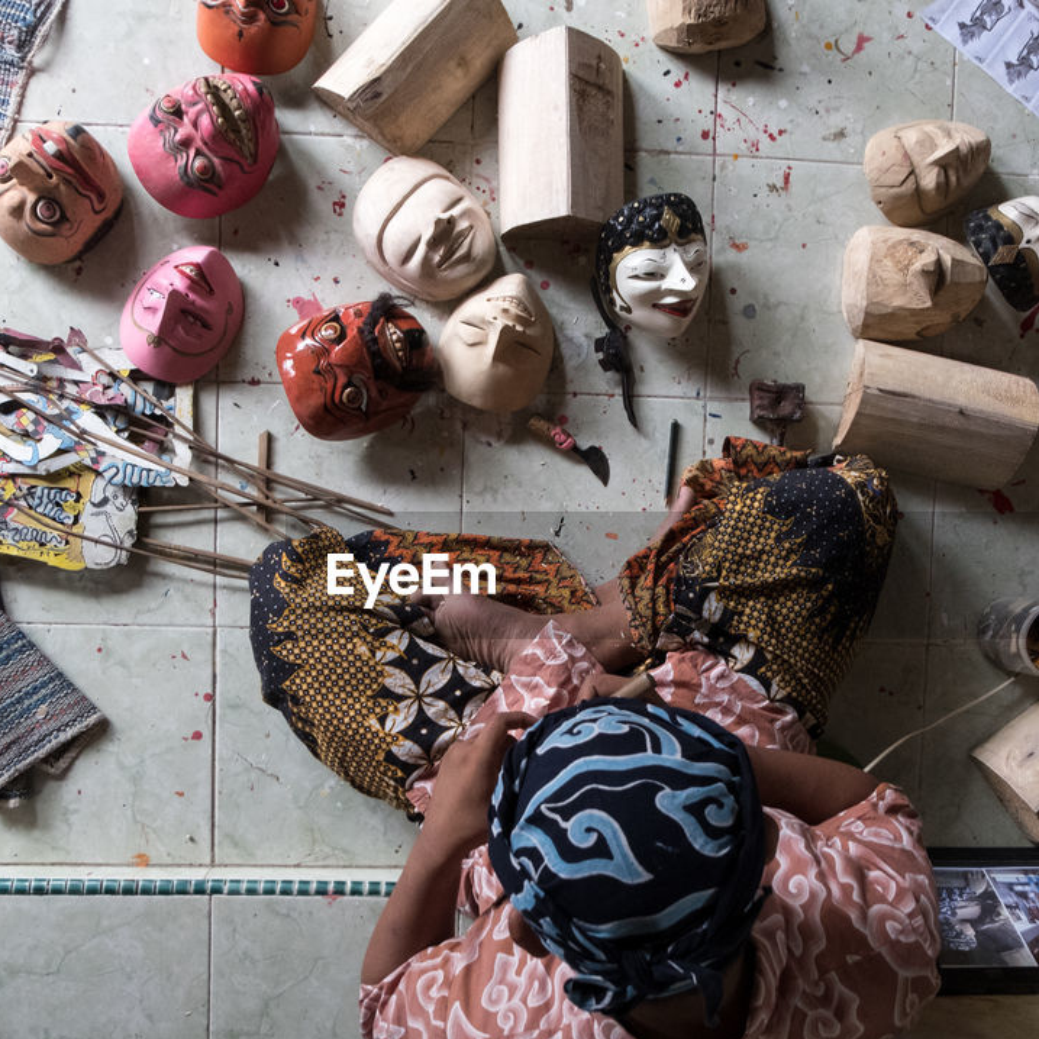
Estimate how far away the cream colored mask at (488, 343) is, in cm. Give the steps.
Edges: (504, 275), (504, 414)
Real size ≈ 31.9 cm
Size in pixels = 414 - 275 = 139 px
Focal length ≈ 960 px
Distance = focal length * real size / size in pixels = 960 * 31.9 / 139 = 220.3 cm
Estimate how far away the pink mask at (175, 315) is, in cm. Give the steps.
Edges: (184, 247), (183, 384)
Real size ≈ 31.7 cm
Size in pixels = sqrt((184 - 183)^2 + (384 - 247)^2) = 137 px
Distance = focal length * real size / size in pixels = 960 * 31.7 / 137 = 222.1 cm
